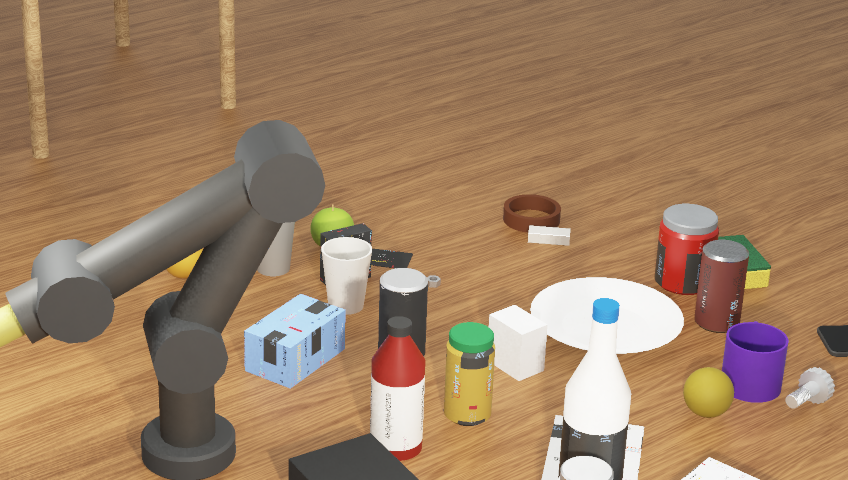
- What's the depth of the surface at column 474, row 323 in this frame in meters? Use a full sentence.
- Seen from the camera, the surface at column 474, row 323 lies at a depth of 2.26 metres.
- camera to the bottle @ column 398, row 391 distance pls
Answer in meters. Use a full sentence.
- The camera sees the bottle @ column 398, row 391 at a depth of 2.15 metres.
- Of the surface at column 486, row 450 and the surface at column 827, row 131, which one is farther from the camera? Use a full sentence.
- Of the surface at column 827, row 131 and the surface at column 486, row 450, the one farther from the camera is the surface at column 827, row 131.
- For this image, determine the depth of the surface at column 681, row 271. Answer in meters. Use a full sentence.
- From the look of it, the surface at column 681, row 271 is 2.59 metres from the camera.
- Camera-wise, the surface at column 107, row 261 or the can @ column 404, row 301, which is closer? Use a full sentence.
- Between the surface at column 107, row 261 and the can @ column 404, row 301, the one more in the foreground is the surface at column 107, row 261.
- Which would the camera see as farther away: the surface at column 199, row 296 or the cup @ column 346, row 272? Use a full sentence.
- For the surface at column 199, row 296 versus the cup @ column 346, row 272, the deeper object is the cup @ column 346, row 272.
